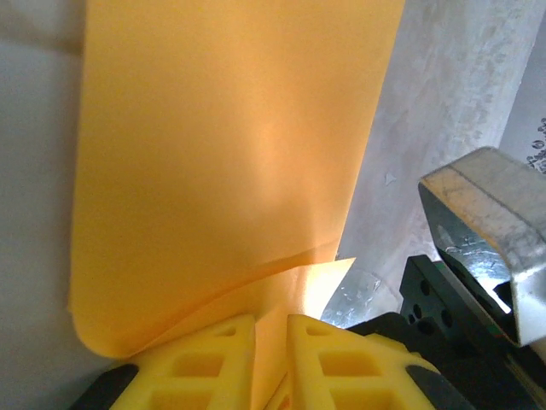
Question: How far off is pixel 513,178 from whoever took this picture?
Answer: 0.085 meters

Question: Which sits in front relative to the camera, pixel 175,319 or pixel 543,96?
Answer: pixel 175,319

Question: Quick one: depth of pixel 55,18?
Answer: 0.041 meters

Question: need distance pixel 513,178 to pixel 175,319
Answer: 0.090 meters

Question: Figure out whether pixel 543,208 or pixel 383,313 is nearer the camera.
Answer: pixel 543,208

Question: Tell me the distance between the camera and pixel 264,353.
Answer: 0.109 meters

